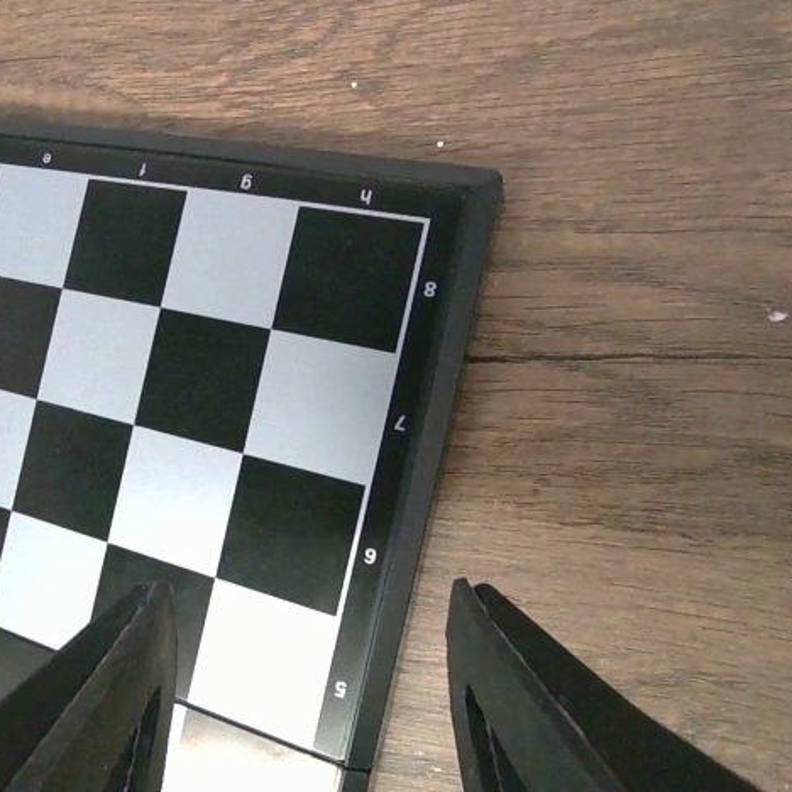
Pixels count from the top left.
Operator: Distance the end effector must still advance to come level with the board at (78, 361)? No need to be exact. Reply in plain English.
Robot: Looks like 9 cm.
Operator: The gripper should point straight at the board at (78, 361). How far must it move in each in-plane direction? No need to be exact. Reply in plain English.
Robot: 6 cm to the left and 0 cm up, then it's aligned.
